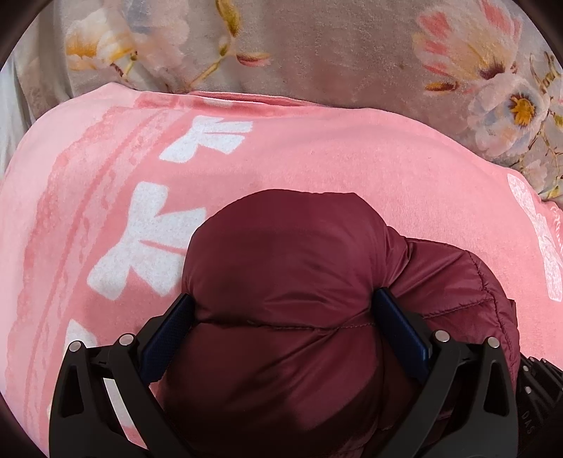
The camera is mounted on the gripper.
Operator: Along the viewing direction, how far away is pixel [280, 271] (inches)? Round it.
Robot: It's about 4 inches away.
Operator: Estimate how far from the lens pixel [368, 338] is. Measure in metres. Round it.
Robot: Maybe 0.09 metres.
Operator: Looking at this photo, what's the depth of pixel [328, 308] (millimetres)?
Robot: Around 95 millimetres.
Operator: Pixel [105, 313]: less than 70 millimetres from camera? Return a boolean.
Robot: false
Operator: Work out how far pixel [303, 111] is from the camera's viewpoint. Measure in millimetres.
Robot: Maybe 272 millimetres.
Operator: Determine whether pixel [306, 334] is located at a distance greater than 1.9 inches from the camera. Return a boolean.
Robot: true
